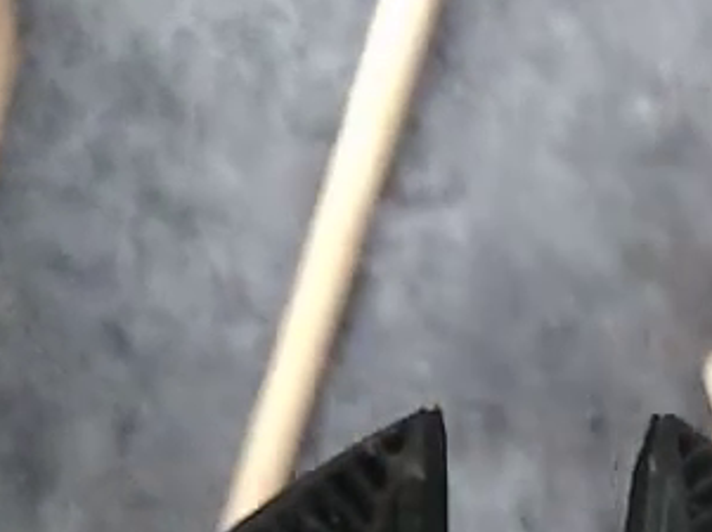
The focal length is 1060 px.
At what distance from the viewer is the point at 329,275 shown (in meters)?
0.13

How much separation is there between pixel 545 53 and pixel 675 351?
38 millimetres

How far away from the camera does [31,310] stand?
0.14 meters

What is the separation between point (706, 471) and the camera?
0.11 metres

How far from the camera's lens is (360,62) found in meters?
0.13

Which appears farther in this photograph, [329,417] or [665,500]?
[329,417]

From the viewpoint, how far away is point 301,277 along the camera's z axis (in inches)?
5.21

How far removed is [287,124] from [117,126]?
0.02m

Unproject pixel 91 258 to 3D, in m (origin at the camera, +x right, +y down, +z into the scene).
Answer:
(-0.032, -0.001, 0.140)

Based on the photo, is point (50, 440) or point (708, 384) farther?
point (50, 440)

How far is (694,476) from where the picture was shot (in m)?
0.11

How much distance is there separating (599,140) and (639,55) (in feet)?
0.04

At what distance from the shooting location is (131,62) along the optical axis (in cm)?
13.4

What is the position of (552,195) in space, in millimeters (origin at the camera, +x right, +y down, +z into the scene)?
(23, -8, 123)

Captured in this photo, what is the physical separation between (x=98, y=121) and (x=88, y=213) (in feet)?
0.04

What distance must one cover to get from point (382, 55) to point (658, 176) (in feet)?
0.11

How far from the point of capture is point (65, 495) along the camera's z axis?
0.15 meters

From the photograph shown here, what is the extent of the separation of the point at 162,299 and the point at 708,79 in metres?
0.07

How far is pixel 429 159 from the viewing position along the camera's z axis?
0.415 ft

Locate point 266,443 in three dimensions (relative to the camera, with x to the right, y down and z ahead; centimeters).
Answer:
(-1.1, 2.2, 13.6)
